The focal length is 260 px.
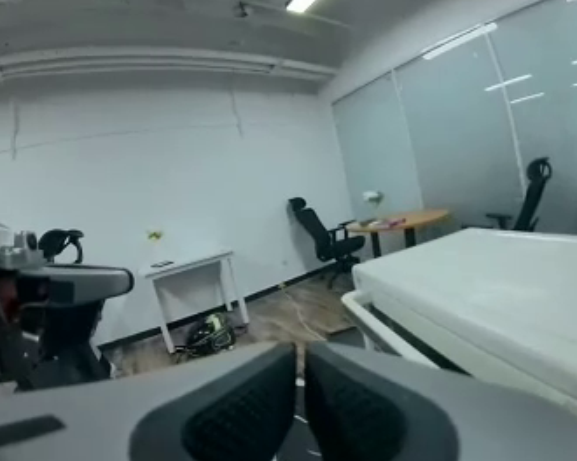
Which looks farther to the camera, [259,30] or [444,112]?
[259,30]

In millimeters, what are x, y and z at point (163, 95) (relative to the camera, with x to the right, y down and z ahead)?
(-1416, -1495, 2576)

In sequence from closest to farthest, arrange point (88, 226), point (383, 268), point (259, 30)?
point (383, 268) < point (88, 226) < point (259, 30)

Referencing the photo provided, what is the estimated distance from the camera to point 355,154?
11.135 ft

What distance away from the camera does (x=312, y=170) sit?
3604 mm

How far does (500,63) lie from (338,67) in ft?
7.054

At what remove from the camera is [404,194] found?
2.906 m

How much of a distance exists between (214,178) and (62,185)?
1580 millimetres

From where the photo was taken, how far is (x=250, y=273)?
123.87 inches

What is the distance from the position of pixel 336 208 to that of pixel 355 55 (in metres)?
2.168

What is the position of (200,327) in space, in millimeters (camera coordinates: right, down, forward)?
(-757, 837, 2155)

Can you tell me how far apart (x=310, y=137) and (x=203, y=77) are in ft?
5.377

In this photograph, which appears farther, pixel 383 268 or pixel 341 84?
pixel 341 84

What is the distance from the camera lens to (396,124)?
2755 mm

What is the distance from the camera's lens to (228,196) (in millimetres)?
2984

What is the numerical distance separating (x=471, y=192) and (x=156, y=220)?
10.457 ft

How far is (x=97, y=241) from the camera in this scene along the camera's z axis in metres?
2.266

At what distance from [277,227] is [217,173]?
997 millimetres

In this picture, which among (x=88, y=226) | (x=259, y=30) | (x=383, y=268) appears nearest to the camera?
(x=383, y=268)

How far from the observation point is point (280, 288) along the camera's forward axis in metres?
3.339

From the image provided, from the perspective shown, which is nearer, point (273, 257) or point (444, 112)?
point (444, 112)

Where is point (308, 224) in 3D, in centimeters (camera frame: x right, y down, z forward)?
(25.3, -7.6, 328.7)

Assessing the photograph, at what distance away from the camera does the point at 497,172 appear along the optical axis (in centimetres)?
197.0
